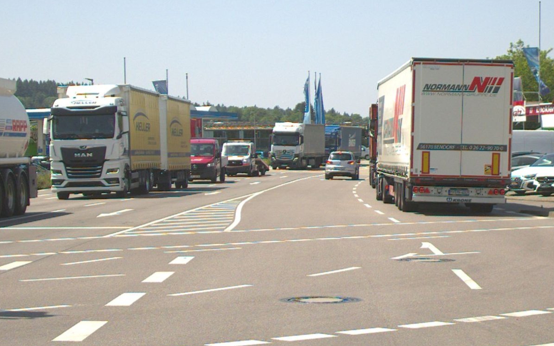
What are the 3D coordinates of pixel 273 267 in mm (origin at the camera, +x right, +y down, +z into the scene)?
(-47, 1233, 20724)

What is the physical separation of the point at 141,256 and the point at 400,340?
10.4 meters

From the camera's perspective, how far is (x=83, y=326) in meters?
13.7

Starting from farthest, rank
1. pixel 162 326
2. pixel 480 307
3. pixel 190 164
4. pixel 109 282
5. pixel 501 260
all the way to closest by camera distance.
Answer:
pixel 190 164
pixel 501 260
pixel 109 282
pixel 480 307
pixel 162 326

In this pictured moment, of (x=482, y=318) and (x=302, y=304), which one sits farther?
(x=302, y=304)

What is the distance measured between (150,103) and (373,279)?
132 ft

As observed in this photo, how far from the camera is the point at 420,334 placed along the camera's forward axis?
13.2 m

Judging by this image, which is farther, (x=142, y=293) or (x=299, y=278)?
(x=299, y=278)

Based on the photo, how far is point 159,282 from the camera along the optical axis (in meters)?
18.3

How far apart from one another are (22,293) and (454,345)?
20.5ft

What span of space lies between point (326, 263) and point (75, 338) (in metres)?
8.79

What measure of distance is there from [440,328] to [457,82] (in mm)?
25784

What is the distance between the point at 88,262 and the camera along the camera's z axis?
2169 cm

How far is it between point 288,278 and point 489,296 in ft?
10.9

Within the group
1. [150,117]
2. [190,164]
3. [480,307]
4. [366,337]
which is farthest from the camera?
[190,164]

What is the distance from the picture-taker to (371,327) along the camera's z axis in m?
13.7

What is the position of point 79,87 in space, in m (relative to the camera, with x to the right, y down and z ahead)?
(-7.13, -3.07, 57.50)

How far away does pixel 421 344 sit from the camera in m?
12.6

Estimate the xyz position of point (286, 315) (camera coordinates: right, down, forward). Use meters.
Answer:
(0.08, 1.32, 14.73)

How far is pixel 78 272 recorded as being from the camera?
66.7 feet

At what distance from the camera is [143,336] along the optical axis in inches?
512

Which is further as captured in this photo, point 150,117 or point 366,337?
point 150,117

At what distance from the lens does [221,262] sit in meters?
21.6
